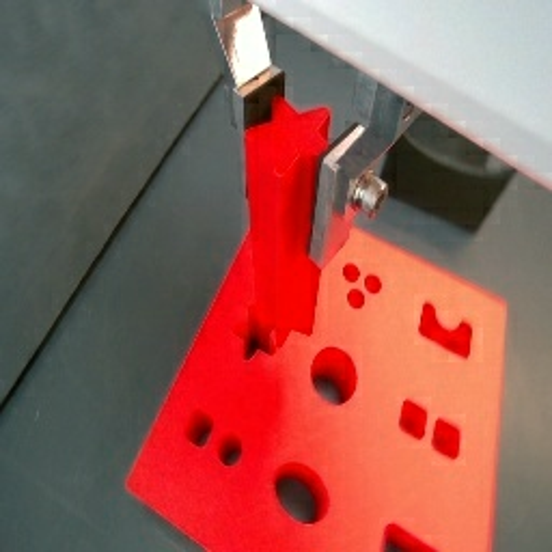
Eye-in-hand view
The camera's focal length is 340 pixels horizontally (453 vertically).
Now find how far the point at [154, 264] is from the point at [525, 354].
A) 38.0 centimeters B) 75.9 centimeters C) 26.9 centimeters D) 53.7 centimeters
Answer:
A)
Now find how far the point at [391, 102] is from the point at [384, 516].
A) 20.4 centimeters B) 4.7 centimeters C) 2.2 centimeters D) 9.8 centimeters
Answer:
A)
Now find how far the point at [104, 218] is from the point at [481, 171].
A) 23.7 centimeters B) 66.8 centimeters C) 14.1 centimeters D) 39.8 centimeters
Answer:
D)
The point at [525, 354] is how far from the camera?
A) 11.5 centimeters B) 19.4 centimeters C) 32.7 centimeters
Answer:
C)
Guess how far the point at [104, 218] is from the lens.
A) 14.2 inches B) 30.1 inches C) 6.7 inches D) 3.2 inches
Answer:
A)
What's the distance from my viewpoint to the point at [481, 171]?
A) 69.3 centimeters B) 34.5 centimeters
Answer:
B)
